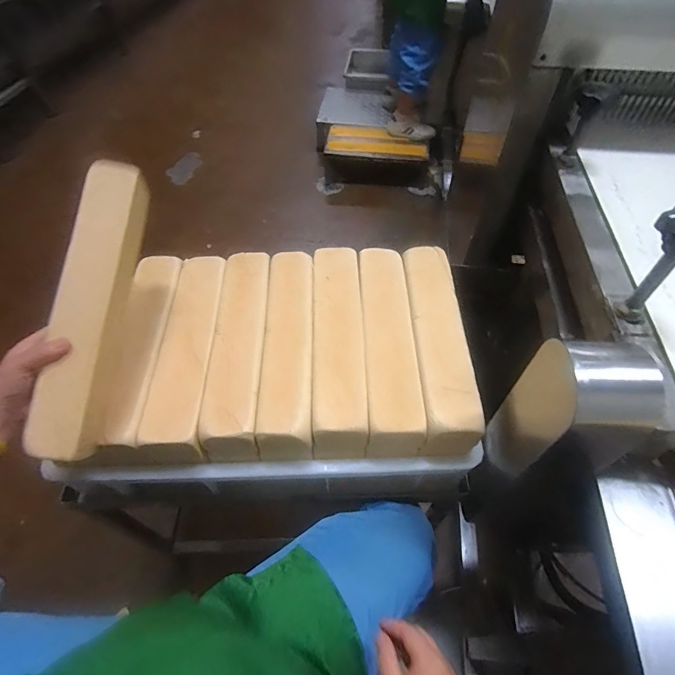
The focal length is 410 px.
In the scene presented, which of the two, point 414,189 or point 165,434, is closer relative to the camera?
point 165,434

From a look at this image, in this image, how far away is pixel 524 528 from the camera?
28.16 inches

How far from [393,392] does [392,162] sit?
1585 mm

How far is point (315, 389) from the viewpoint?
59.5cm

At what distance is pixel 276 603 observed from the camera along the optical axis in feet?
1.63

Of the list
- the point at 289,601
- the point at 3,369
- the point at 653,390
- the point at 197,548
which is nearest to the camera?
the point at 653,390

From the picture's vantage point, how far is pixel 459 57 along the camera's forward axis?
1567 mm

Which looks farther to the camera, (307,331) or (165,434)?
(307,331)

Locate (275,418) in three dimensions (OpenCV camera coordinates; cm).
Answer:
(-8.4, 11.1, 56.0)

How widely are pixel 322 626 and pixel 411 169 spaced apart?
72.67 inches

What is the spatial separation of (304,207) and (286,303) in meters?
1.32

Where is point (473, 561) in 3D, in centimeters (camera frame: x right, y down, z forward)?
(33.8, 55.7, 102.4)

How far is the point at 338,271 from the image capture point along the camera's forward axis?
70.6 centimetres

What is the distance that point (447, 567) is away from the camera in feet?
3.75

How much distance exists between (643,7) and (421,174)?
1449mm

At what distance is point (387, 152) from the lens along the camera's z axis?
1954 millimetres

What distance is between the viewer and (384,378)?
0.60 meters

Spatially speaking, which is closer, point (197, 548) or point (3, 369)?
point (3, 369)

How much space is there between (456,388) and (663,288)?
27.3 centimetres

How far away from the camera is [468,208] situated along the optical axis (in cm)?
120.1

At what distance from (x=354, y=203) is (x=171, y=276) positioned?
1.56 m

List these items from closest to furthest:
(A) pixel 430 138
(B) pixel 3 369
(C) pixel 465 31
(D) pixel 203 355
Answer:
(B) pixel 3 369, (D) pixel 203 355, (C) pixel 465 31, (A) pixel 430 138

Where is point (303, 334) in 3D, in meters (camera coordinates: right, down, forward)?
(-0.053, -0.005, 0.652)
